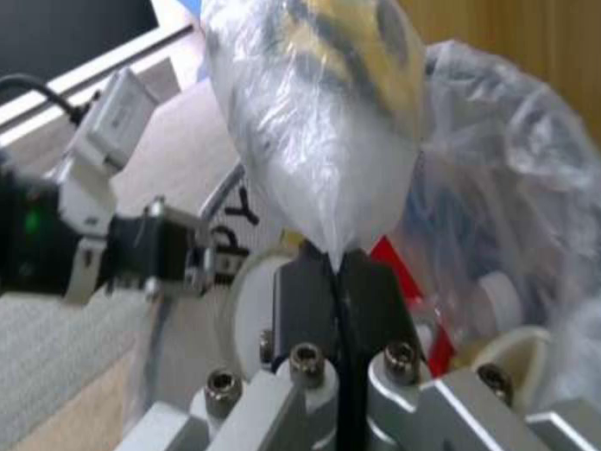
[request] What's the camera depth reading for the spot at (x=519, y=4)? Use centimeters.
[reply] 49.0 centimetres.
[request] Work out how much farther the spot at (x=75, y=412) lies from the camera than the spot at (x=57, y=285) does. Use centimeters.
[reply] 65.3 centimetres.
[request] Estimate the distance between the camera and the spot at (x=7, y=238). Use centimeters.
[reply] 20.3 centimetres.
